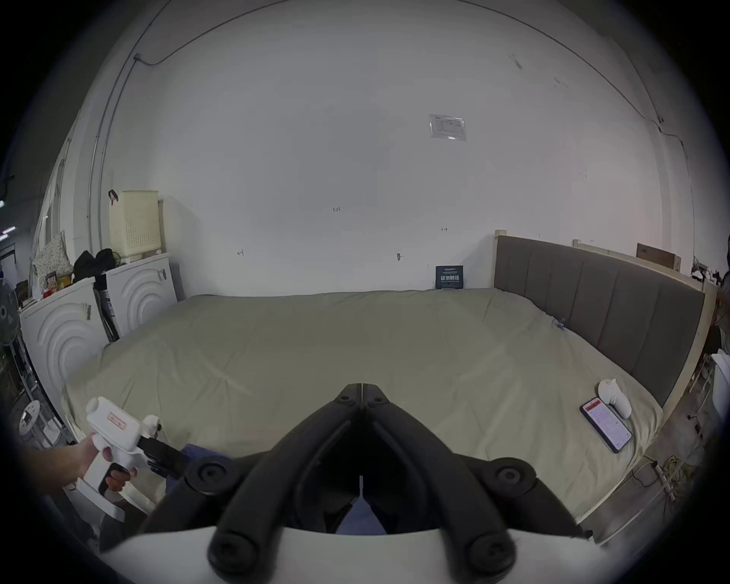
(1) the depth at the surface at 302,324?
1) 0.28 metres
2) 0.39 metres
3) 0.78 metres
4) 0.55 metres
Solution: 3)
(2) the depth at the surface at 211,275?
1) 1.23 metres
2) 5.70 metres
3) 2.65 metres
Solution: 1)
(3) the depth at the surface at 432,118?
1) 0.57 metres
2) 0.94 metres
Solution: 2)
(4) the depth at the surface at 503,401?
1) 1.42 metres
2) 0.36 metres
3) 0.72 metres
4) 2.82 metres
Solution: 2)
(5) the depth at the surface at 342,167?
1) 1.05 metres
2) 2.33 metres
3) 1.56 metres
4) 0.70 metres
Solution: 1)
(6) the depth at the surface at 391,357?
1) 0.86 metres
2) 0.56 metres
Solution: 2)
